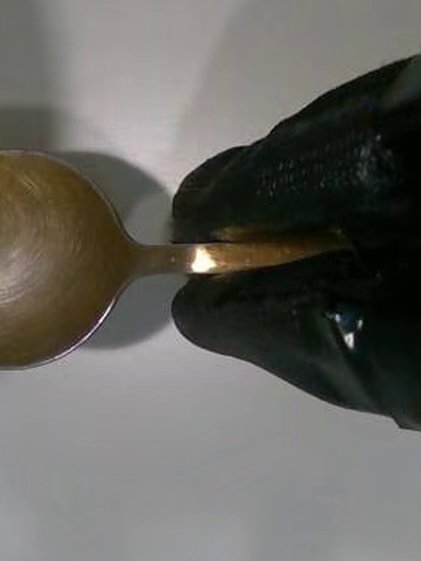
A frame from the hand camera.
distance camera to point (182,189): 9.9 cm.
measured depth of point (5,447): 14.8 cm.
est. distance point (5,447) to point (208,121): 9.8 cm.
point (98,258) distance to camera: 10.6 cm.
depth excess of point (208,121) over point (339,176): 5.2 cm.
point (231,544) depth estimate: 13.0 cm.
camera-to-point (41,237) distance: 10.9 cm.
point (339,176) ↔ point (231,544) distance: 9.7 cm.
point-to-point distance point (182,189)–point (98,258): 2.1 cm.
